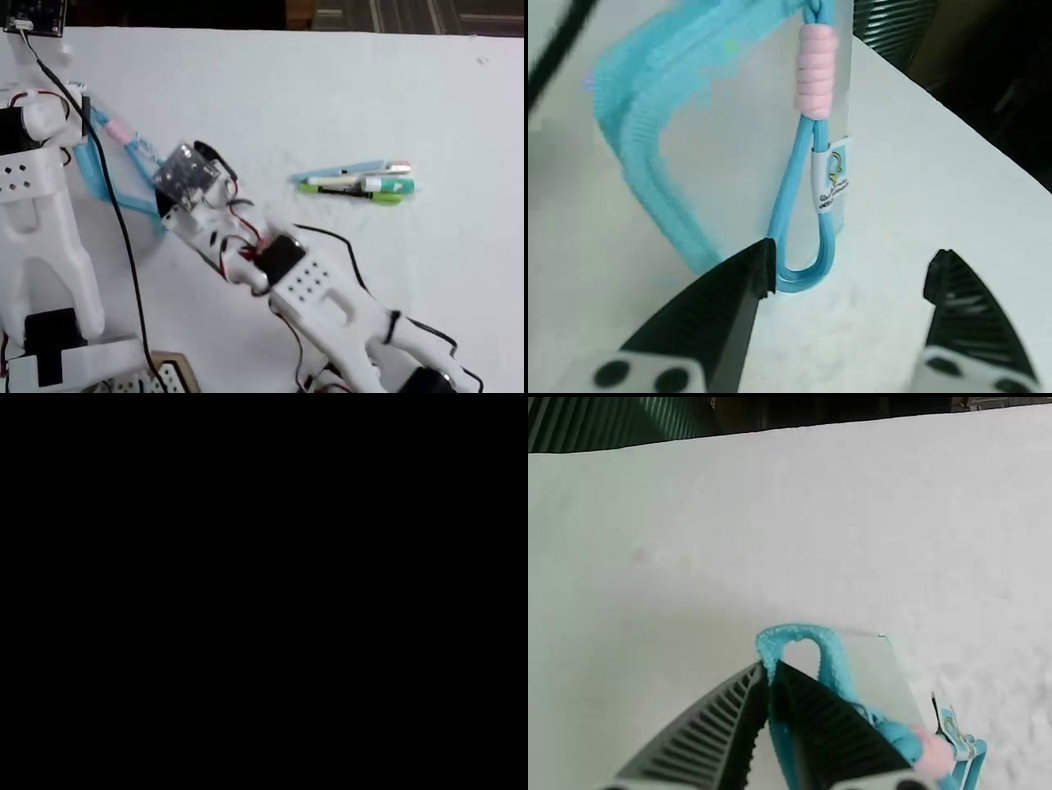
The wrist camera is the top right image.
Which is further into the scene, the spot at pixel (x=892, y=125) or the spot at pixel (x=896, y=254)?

The spot at pixel (x=892, y=125)

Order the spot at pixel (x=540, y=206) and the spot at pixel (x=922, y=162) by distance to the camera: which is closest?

The spot at pixel (x=540, y=206)

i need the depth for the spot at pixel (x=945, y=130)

Approximately 41.6 centimeters

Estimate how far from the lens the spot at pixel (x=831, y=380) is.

Approximately 24.3 centimeters

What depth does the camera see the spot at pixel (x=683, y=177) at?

Approximately 31.1 centimeters

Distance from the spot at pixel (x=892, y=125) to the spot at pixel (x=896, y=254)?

Approximately 16.0 centimeters

